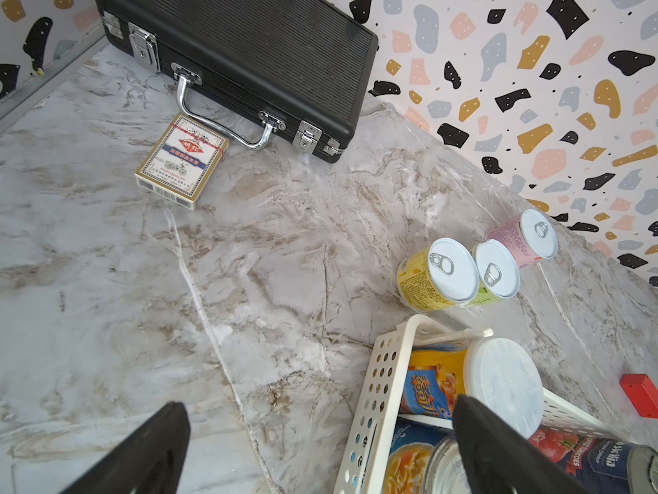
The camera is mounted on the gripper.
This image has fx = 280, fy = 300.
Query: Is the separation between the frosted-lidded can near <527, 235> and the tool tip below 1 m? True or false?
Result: true
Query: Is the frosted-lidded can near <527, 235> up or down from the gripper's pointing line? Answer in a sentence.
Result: It's down.
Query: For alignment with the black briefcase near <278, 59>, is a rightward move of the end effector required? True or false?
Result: false
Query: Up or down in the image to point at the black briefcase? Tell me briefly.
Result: Looks like up.
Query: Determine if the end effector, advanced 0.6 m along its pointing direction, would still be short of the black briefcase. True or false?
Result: false
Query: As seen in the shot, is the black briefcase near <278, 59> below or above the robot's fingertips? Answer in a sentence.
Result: The black briefcase near <278, 59> appears above the robot's fingertips in the shot.
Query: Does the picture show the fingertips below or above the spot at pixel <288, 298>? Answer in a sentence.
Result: The fingertips appear below the spot at pixel <288, 298> in the picture.
